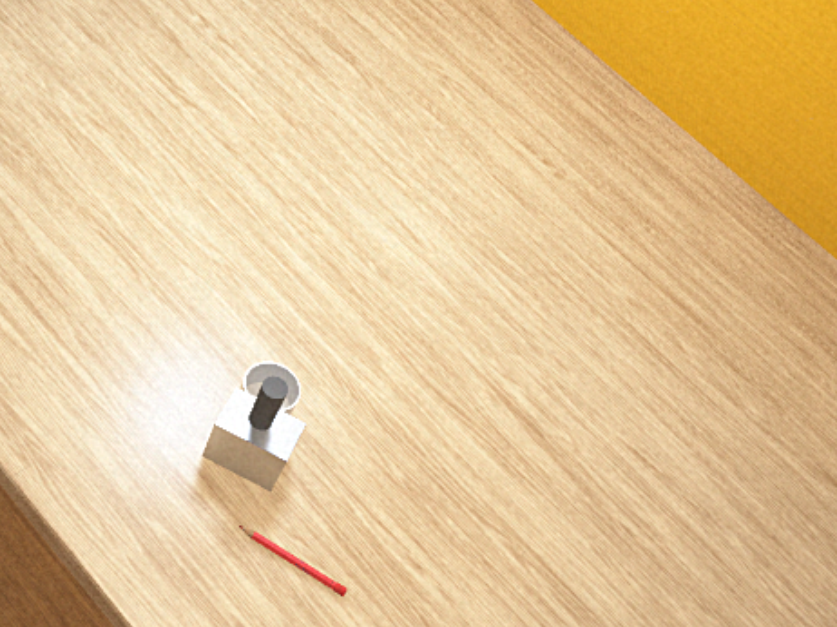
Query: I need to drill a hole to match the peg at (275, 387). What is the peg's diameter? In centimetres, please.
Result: 2.2
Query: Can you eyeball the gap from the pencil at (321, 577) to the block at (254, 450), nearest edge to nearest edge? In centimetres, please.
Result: 4.3
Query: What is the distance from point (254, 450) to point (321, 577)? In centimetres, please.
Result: 11.9
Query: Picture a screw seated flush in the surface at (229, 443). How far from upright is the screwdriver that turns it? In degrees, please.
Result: 89
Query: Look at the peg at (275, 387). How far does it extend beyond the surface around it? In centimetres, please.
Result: 4.9
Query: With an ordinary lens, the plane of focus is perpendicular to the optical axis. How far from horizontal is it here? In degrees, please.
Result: 45
